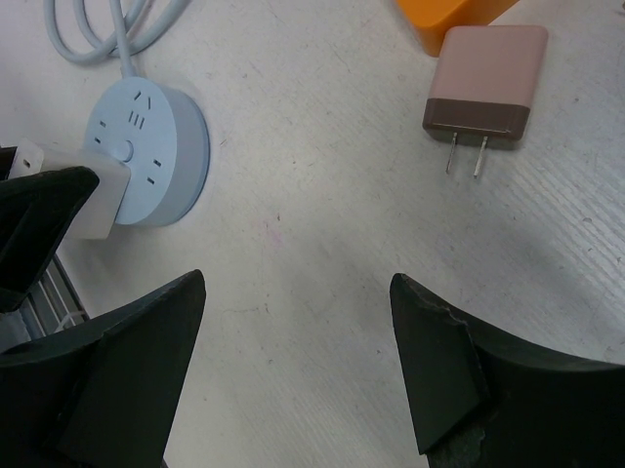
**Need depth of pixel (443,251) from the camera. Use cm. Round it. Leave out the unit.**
19

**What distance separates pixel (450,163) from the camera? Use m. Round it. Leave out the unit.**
0.19

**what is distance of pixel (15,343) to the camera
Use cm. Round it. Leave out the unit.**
40

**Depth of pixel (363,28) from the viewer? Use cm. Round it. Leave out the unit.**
21

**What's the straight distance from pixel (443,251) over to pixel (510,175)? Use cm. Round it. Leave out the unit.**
5

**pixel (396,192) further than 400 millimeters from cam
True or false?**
false

